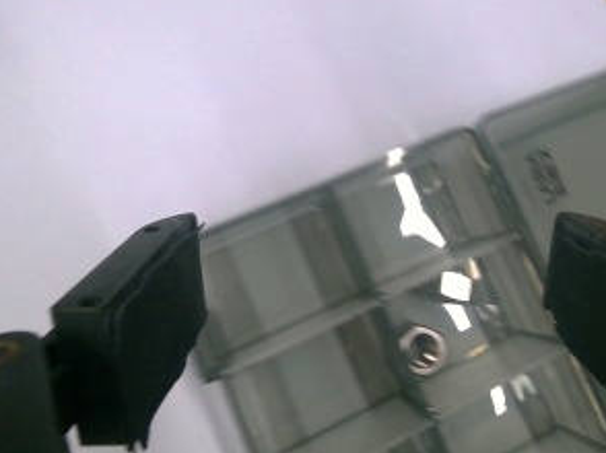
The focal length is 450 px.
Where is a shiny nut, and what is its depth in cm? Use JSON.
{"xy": [421, 351], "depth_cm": 20.6}
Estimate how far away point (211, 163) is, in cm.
20.9
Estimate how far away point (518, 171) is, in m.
0.212
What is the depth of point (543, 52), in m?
0.239
